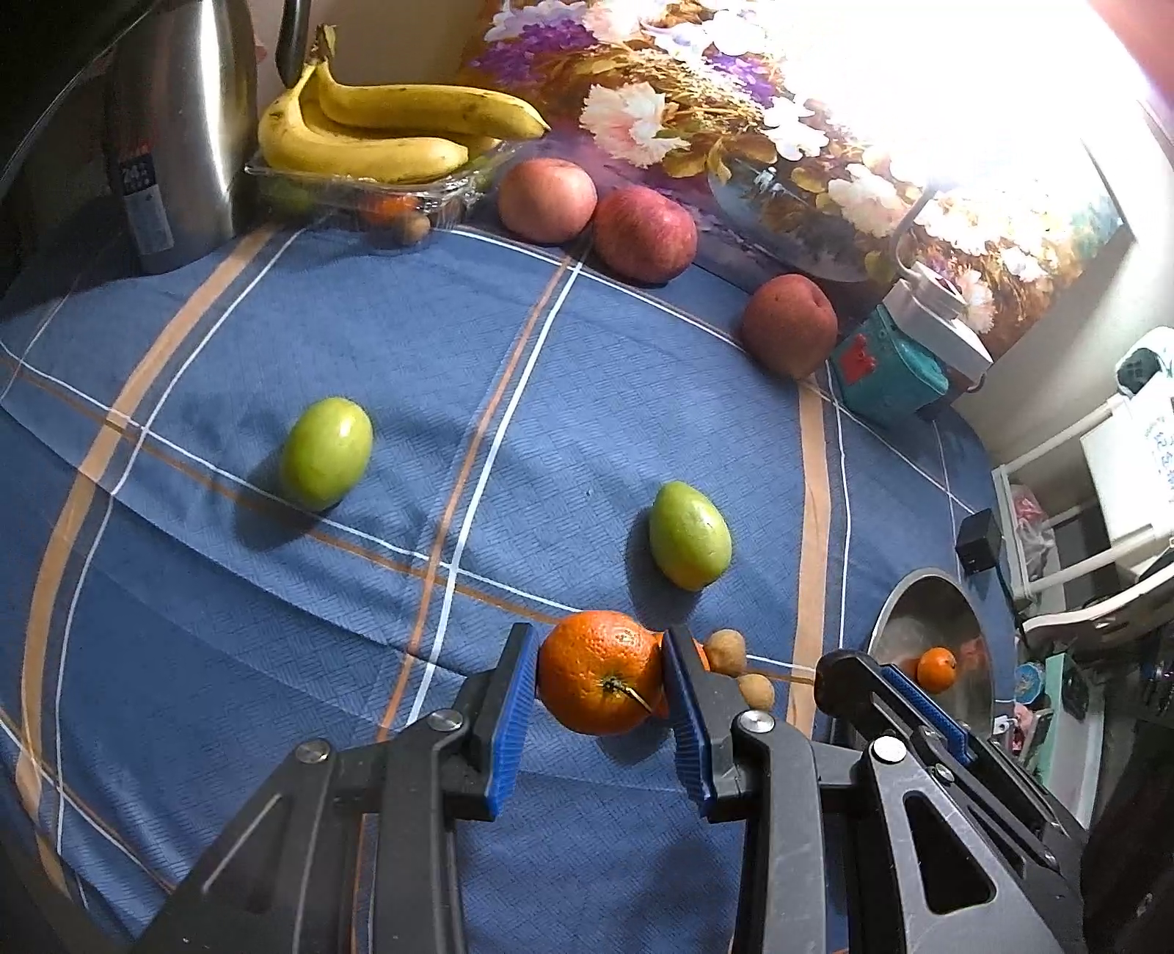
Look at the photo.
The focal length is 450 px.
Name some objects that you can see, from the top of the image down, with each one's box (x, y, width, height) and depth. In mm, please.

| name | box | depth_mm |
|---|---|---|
| clear plastic container | [245, 142, 274, 110] | 227 |
| red apple | [497, 158, 100, 86] | 250 |
| white desk lamp | [883, 182, 110, 203] | 256 |
| red apple | [594, 186, 103, 98] | 264 |
| small brown longan | [391, 211, 40, 35] | 234 |
| red apple | [740, 274, 98, 105] | 277 |
| teal box | [832, 304, 117, 123] | 306 |
| metal bowl | [867, 569, 127, 168] | 289 |
| small brown longan | [704, 629, 43, 48] | 205 |
| small brown longan | [737, 673, 39, 39] | 199 |

